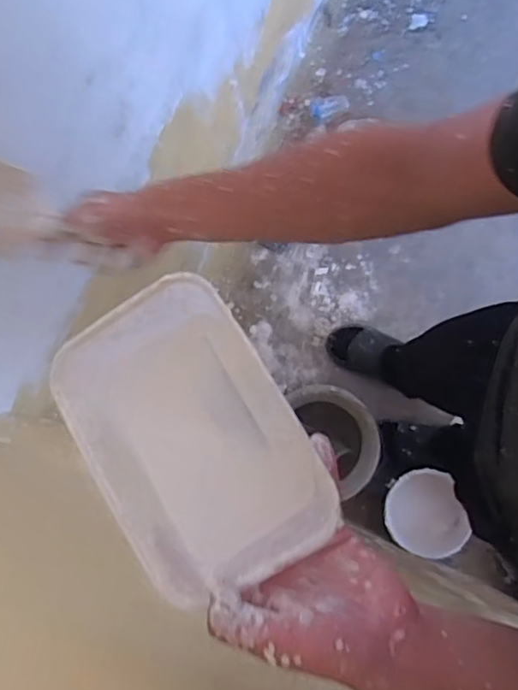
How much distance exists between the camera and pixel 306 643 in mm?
297

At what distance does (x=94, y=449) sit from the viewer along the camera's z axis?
351 mm

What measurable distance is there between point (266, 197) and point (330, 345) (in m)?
0.955

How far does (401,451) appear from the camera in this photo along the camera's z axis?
130.9 cm

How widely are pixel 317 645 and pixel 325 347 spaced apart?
1127 millimetres

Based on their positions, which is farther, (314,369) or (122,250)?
(314,369)

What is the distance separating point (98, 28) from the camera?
157.5 centimetres

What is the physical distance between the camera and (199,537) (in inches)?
13.84

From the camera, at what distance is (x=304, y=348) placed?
1411 millimetres

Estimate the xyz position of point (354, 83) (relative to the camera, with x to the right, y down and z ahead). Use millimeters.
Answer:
(244, -674, 1467)

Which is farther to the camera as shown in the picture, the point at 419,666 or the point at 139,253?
the point at 139,253

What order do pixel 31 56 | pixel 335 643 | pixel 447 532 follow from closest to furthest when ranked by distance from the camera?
pixel 335 643 → pixel 447 532 → pixel 31 56

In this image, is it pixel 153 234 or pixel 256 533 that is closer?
pixel 256 533

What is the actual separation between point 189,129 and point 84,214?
73.3cm

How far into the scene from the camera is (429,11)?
4.904ft

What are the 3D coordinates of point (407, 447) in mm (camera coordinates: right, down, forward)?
(334, 230, 1308)

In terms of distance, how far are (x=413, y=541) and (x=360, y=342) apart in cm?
45.3

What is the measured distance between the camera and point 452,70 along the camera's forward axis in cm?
146.7

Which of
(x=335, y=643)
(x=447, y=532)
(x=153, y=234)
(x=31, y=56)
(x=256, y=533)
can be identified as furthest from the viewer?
(x=31, y=56)

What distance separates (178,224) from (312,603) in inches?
12.89

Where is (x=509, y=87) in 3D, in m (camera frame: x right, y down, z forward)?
(0.647, -0.667, 1.473)

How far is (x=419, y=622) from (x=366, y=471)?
929mm

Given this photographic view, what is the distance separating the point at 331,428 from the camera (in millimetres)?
1284
